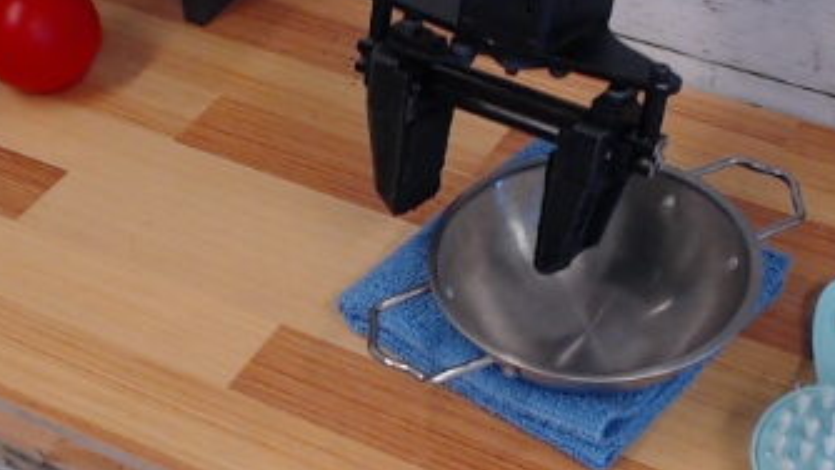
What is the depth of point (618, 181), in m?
0.448
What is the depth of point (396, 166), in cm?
46.0
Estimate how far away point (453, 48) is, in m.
0.462
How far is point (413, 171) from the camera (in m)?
0.470
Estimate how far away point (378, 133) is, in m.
0.458
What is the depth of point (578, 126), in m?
0.421
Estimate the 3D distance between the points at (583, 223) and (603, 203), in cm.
2.2
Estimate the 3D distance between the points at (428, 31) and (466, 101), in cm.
2.5
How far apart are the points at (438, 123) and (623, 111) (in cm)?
7.3
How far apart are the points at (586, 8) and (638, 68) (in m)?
0.030
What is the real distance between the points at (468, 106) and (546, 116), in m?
0.026
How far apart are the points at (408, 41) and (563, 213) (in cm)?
7.0
